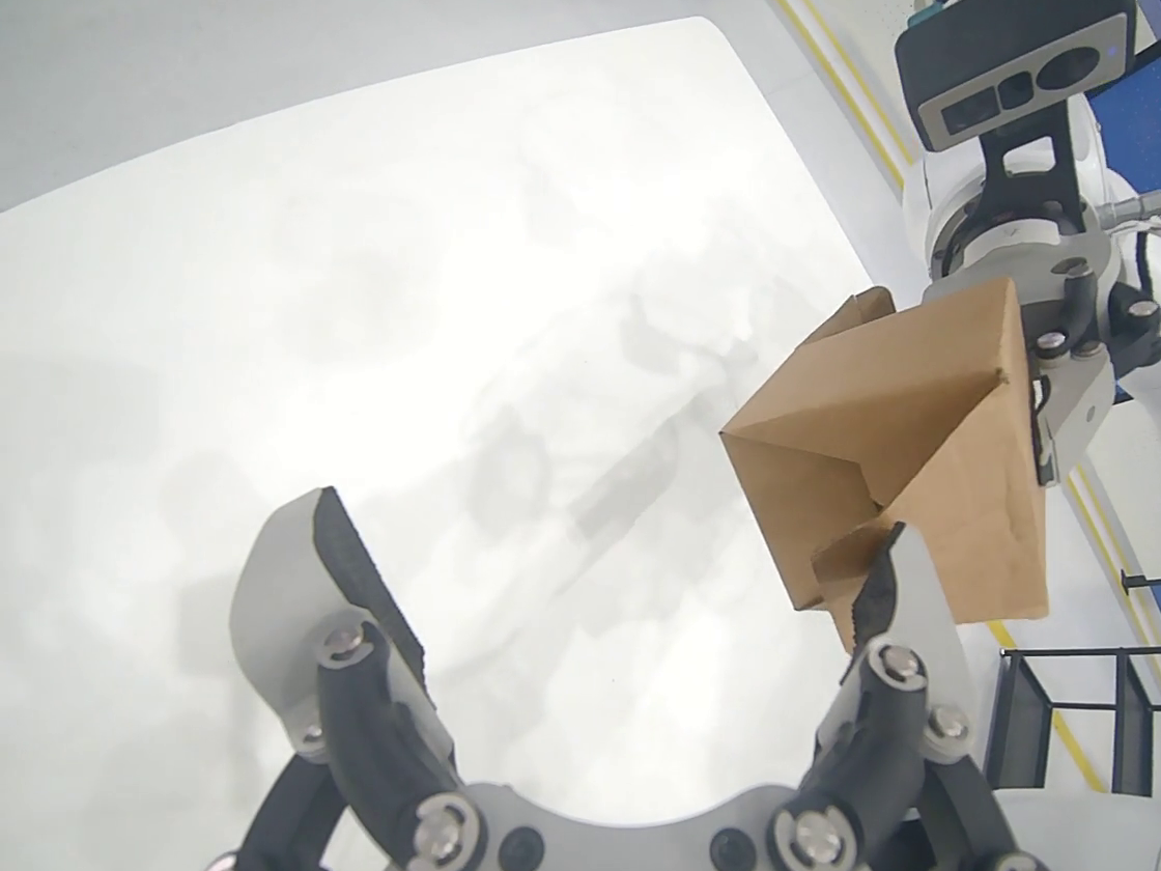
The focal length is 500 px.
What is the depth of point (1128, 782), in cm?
135.3
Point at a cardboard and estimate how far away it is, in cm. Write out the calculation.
Location: (892, 416)
Edges: (741, 485), (1031, 444)
Size in the image = sqrt((1031 - 741)^2 + (485 - 444)^2) = 293 px
Real size: about 8.2 cm
Distance from the camera = focal length * real size / size in the image = 500 * 8.2 / 293 = 14.0 cm
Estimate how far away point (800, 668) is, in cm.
38.0
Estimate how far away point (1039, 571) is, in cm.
13.5
